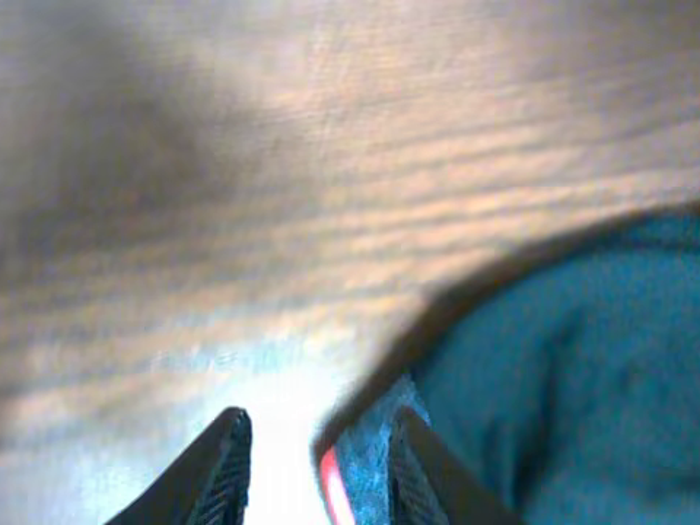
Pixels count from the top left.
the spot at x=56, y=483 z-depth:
15.9cm
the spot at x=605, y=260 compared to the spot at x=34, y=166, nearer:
the spot at x=34, y=166
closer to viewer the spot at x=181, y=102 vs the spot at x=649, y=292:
the spot at x=181, y=102
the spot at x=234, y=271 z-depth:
18.8cm
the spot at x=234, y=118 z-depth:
19.5cm
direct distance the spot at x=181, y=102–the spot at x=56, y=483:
15.2cm
